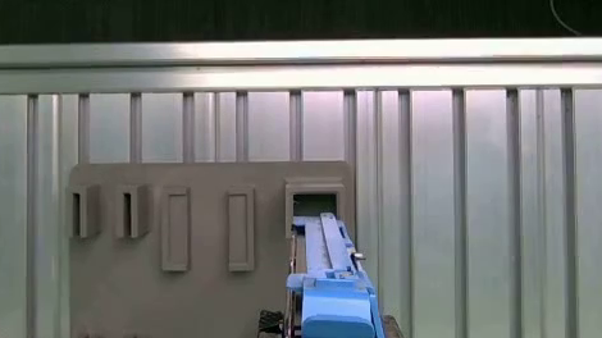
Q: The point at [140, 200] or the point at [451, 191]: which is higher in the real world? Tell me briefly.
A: The point at [140, 200] is higher.
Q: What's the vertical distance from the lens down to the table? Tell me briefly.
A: It's 14.7 inches up.
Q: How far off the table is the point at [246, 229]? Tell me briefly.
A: Its height is 0.6 inches.
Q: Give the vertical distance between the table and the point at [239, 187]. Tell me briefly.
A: It's 0.7 inches up.
